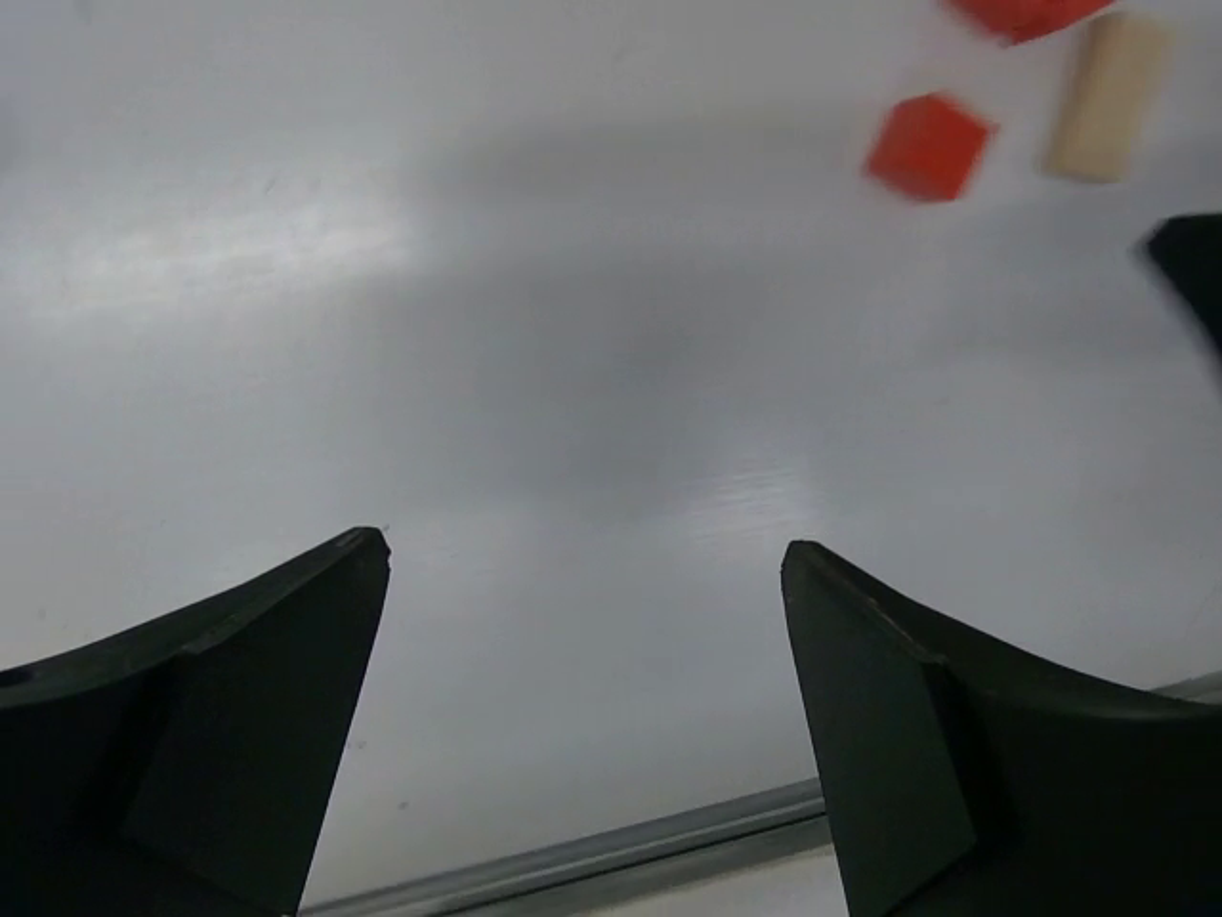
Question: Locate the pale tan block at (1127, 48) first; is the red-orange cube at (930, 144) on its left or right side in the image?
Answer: Left

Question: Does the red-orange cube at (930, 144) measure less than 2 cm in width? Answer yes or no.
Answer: No

